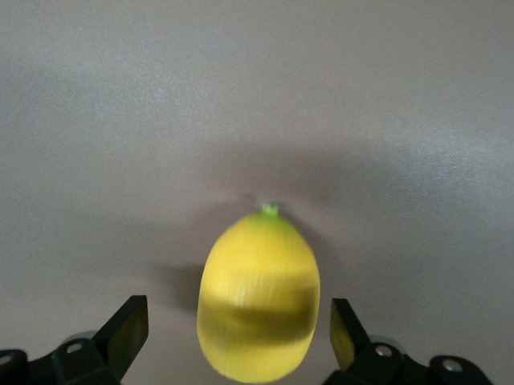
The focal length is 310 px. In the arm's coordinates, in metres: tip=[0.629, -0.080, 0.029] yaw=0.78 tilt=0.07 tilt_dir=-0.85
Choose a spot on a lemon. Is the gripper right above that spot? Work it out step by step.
Lemon: at (259, 288)
Going straight down, the gripper lands at: (240, 313)
Gap right in the picture ≈ 0.011 m
Gap up in the picture ≈ 0.026 m
Picture right, in the arm's axes = (cos(yaw), sin(yaw)) = (cos(0.78), sin(0.78)) = (0.711, 0.703)
Picture up, in the arm's axes = (-sin(yaw), cos(yaw)) = (-0.703, 0.711)
Move = gap right × picture right + gap up × picture up = 0.011 × (0.711, 0.703) + 0.026 × (-0.703, 0.711) = (-0.010, 0.026) m
Goal = tip + move = (0.629, -0.080) + (-0.010, 0.026) = (0.619, -0.054) m
Distance to move = √((-0.010)² + 0.026²) = 0.028 m
Lined up (within 0.02 m)? 0.028 ≥ 0.02, so no
